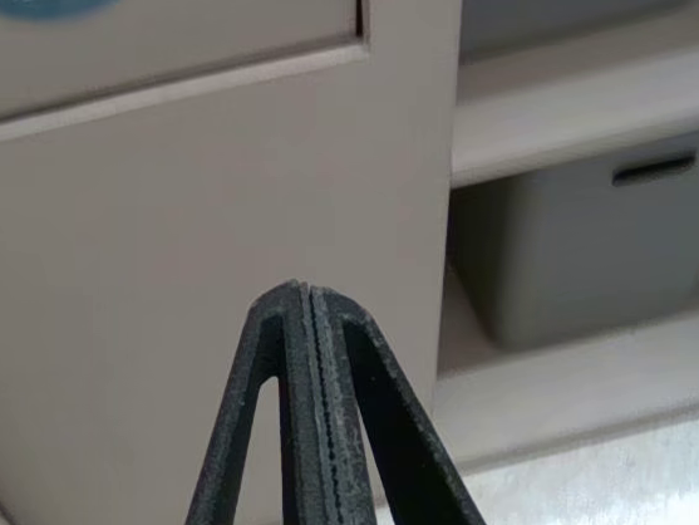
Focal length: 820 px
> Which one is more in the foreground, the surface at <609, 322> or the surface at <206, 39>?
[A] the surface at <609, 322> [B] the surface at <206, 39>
B
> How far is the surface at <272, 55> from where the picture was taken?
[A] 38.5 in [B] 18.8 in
B
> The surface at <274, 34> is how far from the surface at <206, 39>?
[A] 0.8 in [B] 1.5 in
B
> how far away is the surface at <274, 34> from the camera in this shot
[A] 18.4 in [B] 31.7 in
A
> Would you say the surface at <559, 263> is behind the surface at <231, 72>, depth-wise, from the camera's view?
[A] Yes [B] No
A
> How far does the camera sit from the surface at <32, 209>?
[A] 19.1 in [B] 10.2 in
A
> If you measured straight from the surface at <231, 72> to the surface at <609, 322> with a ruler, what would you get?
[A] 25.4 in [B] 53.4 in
A
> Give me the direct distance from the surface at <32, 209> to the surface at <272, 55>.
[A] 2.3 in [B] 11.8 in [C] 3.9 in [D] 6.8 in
D
